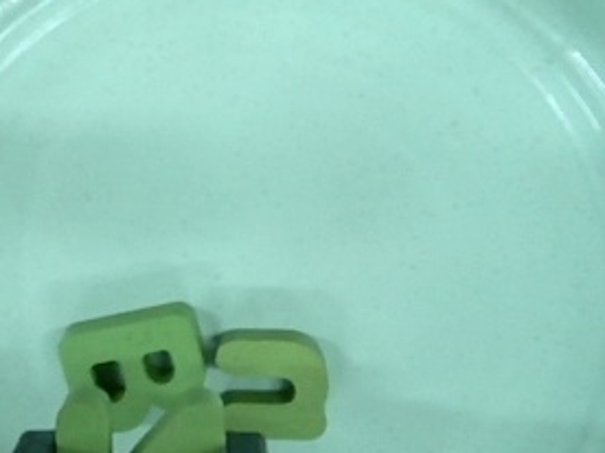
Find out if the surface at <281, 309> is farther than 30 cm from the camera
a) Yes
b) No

b

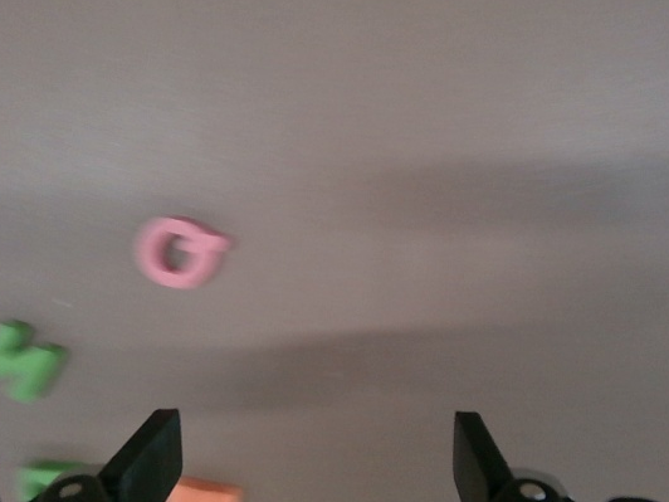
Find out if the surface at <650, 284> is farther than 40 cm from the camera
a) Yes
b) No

b

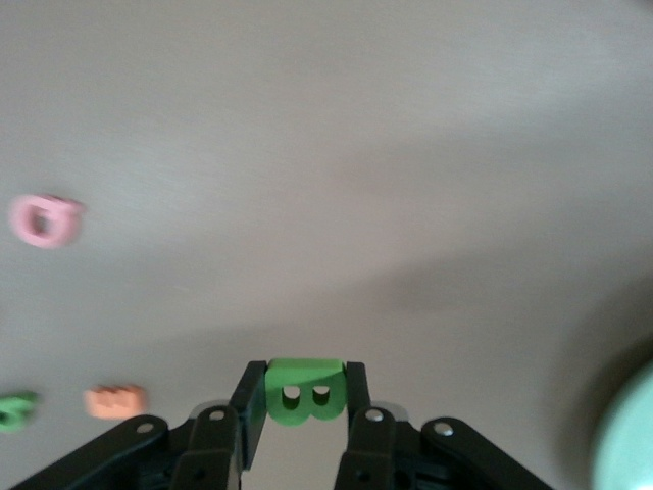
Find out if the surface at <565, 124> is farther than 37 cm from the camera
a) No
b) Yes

a

